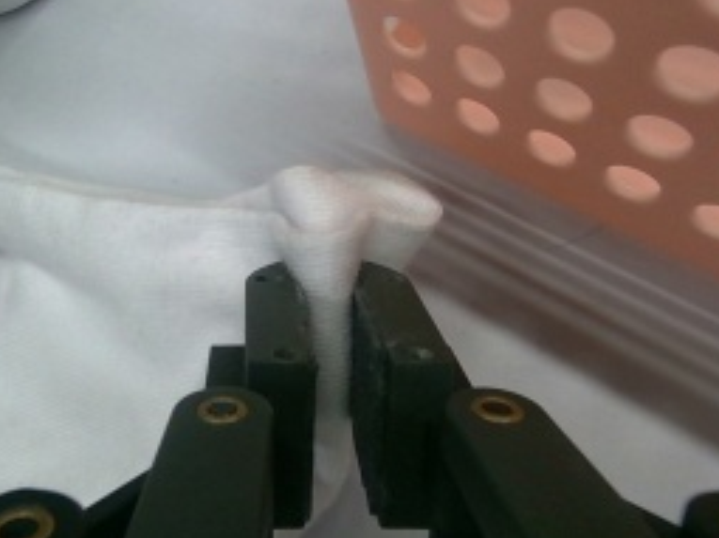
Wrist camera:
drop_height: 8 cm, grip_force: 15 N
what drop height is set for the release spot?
The drop height is set to 8 cm.
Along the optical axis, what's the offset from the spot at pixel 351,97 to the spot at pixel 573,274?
roughly -2.3 cm
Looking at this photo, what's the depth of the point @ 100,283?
roughly 12.3 cm
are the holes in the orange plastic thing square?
No, they're rounded.
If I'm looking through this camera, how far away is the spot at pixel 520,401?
roughly 7.5 cm
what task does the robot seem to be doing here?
picking up or moving cloth
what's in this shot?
A dark gripper is pinching a piece of white fabric over a white surface, with an orange perforated plastic container at the upper right.
